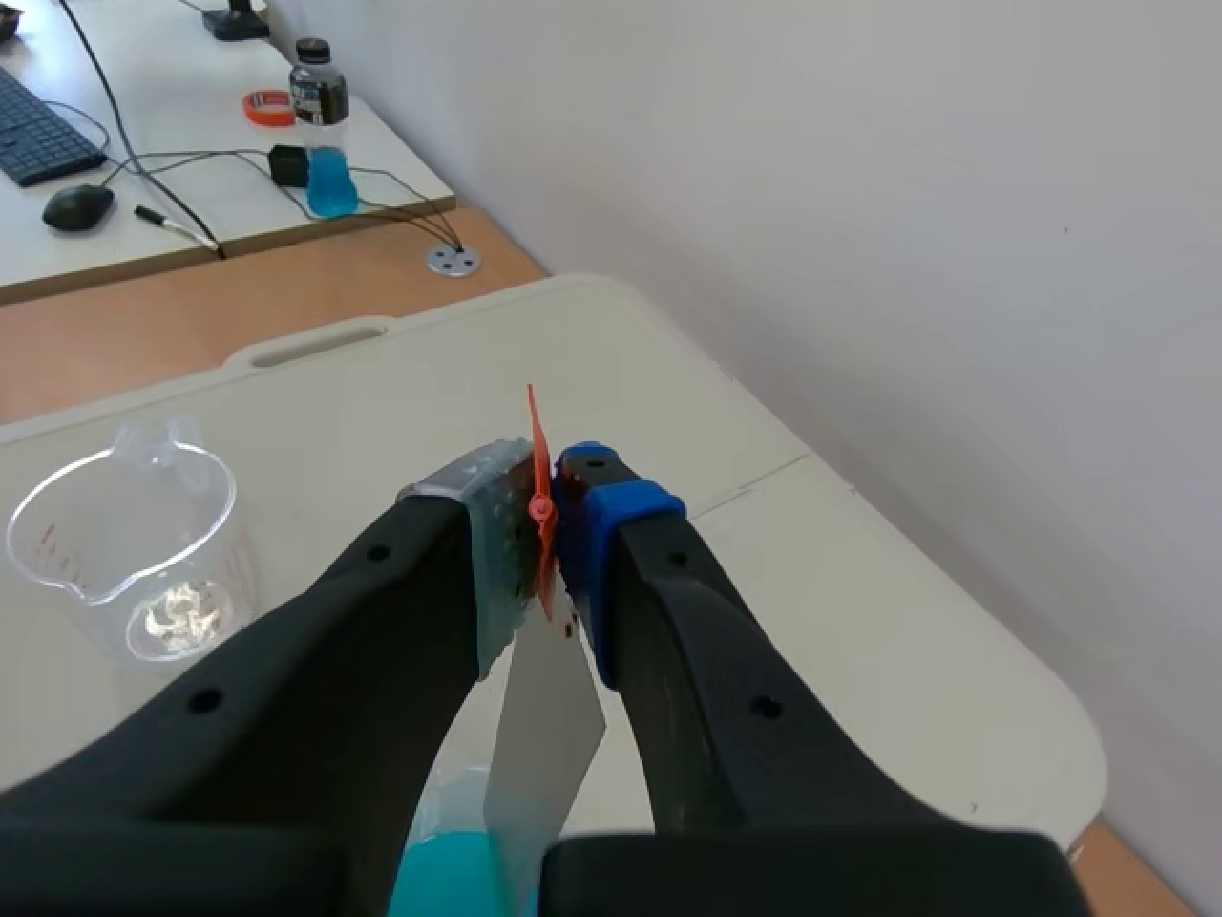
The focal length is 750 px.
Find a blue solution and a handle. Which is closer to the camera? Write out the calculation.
Blue solution: pixel (329, 191), depth ~ 102.1 cm
Handle: pixel (277, 352), depth ~ 55.8 cm
Comparison: 55.8 < 102.1
Closer to the camera: handle
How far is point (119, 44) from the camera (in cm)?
128.7
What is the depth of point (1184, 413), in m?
0.48
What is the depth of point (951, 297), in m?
0.58
